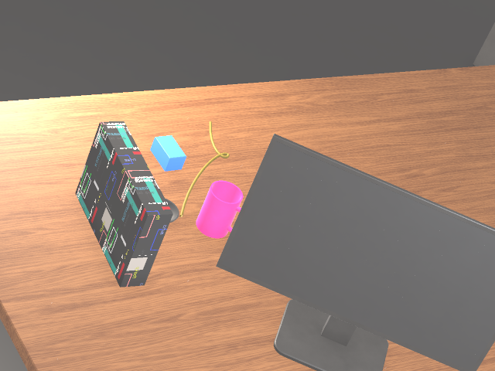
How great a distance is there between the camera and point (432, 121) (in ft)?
12.180

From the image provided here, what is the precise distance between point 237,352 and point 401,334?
320 millimetres

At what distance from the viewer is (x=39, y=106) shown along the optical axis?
3240 millimetres

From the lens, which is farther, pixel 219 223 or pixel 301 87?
pixel 301 87

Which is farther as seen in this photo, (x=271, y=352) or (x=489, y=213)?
(x=489, y=213)

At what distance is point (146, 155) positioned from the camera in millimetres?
3233

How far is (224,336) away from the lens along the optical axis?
2.889 meters

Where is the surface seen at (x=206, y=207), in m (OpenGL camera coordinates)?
(-0.083, -0.045, -3.070)

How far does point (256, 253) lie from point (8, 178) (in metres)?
0.541

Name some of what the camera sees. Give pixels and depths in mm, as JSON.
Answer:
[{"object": "monitor", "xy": [363, 265], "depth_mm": 2834}, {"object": "box", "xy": [123, 204], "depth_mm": 2869}]

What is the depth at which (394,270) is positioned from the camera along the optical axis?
111.17 inches

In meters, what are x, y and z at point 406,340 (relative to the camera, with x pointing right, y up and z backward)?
(0.308, -0.300, -2.910)

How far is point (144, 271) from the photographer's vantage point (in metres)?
2.892

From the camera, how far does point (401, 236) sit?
2.776 meters

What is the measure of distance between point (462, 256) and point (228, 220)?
1.761 feet

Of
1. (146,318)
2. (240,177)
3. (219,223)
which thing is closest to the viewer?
(146,318)

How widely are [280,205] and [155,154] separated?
51.6cm

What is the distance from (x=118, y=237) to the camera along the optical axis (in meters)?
2.892
